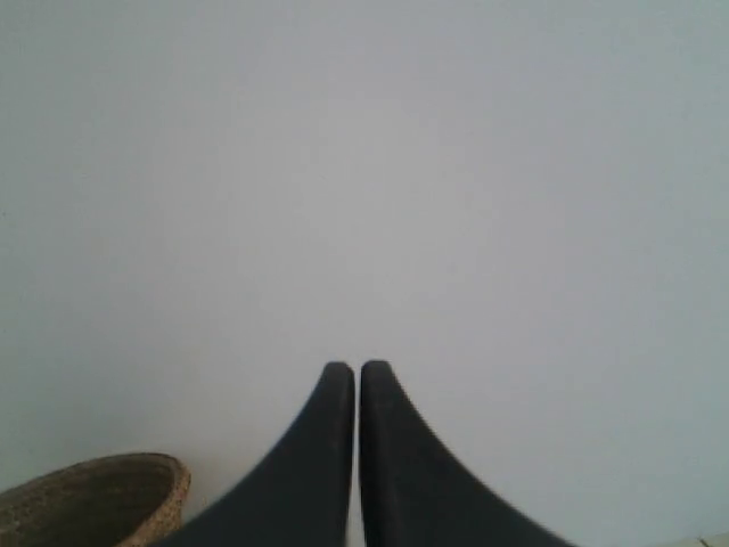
Tell me the distance between the camera and the spot at (427, 206).
Approx. 56.1 cm

Estimate the camera's range to the spot at (448, 119).
Approx. 54.9 cm

Give me the range from the camera to the spot at (583, 116).
Approx. 55.5 cm

Let me know whether the spot at (83, 51) is farther from the camera than 100 cm. (yes/no)
No

How far is the spot at (448, 119) located from the spot at (350, 237)?
Approx. 15.1 cm

In the actual world, the spot at (583, 116) is how far from the spot at (347, 256)?
Approx. 27.0 cm

